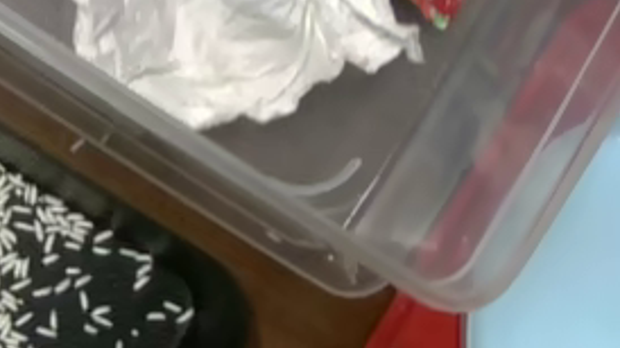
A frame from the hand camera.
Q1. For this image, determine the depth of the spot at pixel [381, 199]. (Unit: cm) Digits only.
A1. 29

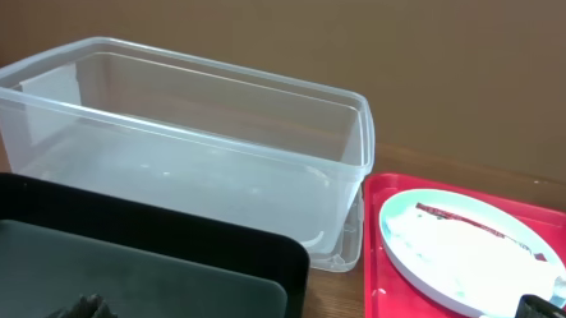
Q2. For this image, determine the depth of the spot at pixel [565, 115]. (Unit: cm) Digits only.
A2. 57

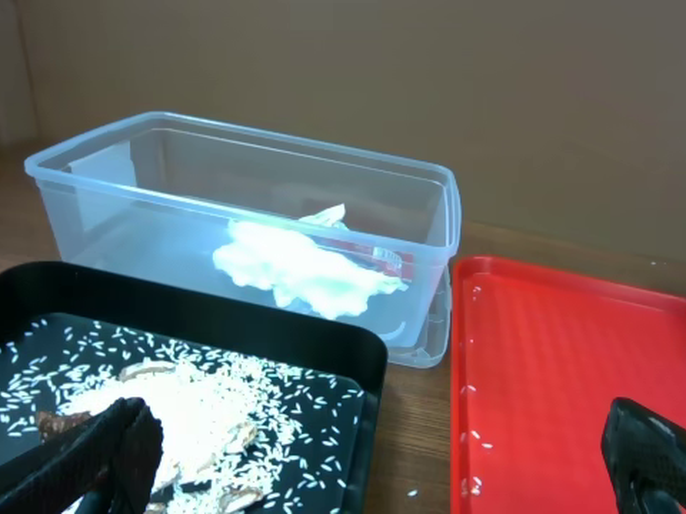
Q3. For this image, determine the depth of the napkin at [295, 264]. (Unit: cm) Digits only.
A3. 34

